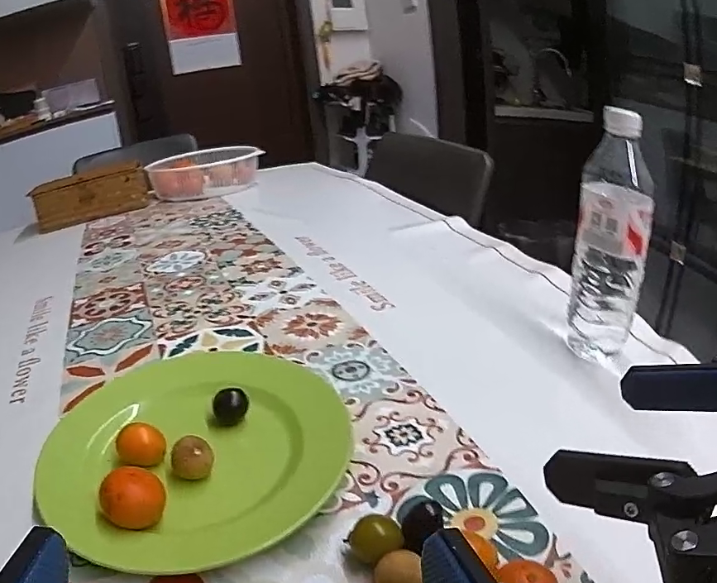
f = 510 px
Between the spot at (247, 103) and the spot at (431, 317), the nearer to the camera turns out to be the spot at (431, 317).
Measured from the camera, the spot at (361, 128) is 223 centimetres away.
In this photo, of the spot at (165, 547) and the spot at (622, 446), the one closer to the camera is the spot at (165, 547).
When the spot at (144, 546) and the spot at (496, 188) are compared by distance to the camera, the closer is the spot at (144, 546).
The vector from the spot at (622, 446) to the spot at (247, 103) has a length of 241 centimetres.
